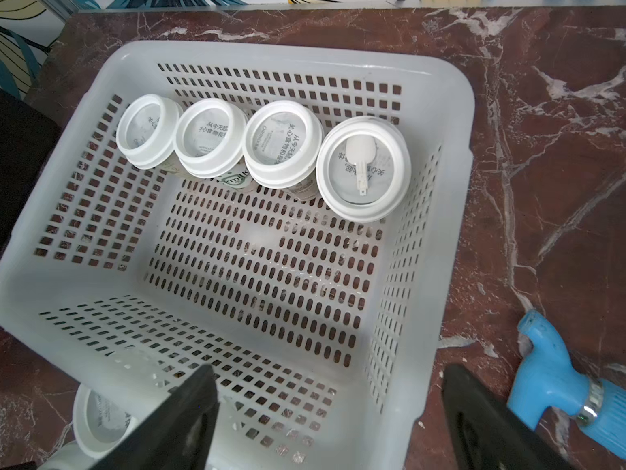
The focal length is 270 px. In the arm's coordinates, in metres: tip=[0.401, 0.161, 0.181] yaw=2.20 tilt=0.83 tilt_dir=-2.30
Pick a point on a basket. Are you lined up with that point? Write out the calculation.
Basket: pixel (152, 264)
Spot straight below the gripper: (367, 348)
Gap right in the image ≈ -0.250 m
Gap up in the image ≈ 0.077 m
Image right, in the arm's axes = (cos(yaw), sin(yaw)) = (cos(2.20), sin(2.20)) = (-0.589, 0.808)
Image up, in the arm's axes = (-sin(yaw), cos(yaw)) = (-0.808, -0.589)
Move = gap right * image right + gap up * image up = -0.250 * (-0.589, 0.808) + 0.077 * (-0.808, -0.589) = (0.085, -0.247) m
Target = tip + move = (0.401, 0.161) + (0.085, -0.247) = (0.486, -0.086) m
Distance to move = sqrt(0.085^2 + (-0.247)^2) = 0.261 m
Lined up (within 0.02 m)? 0.261 >= 0.02, so no
